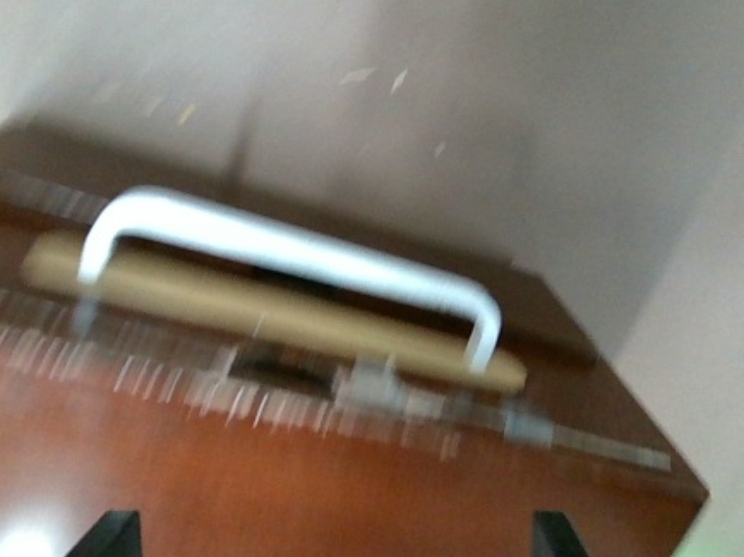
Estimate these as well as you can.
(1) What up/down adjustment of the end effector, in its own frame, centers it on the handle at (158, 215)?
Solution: 7.8 cm up
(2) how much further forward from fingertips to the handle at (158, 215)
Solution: about 8.6 cm
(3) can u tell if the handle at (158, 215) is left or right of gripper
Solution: left
